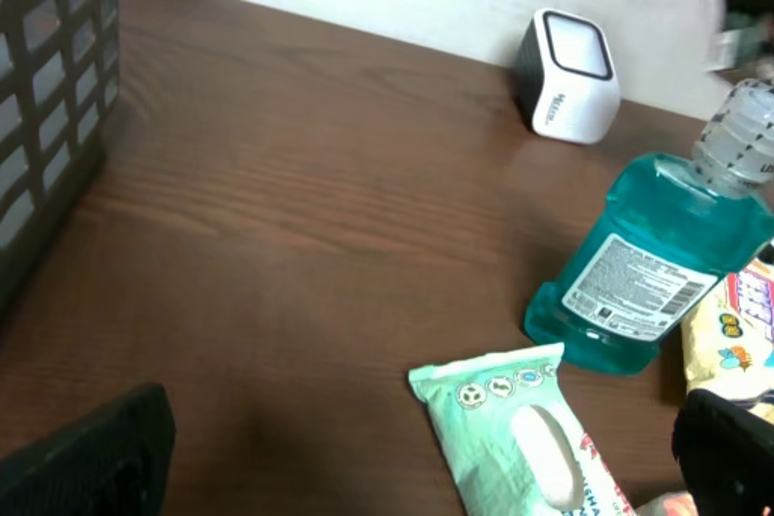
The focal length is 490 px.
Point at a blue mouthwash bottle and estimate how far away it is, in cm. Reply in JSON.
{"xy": [682, 230], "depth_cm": 22.2}
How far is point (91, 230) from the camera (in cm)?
26.3
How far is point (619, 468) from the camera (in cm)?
25.8
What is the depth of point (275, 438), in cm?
21.7
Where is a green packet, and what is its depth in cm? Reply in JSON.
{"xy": [528, 469], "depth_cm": 20.3}
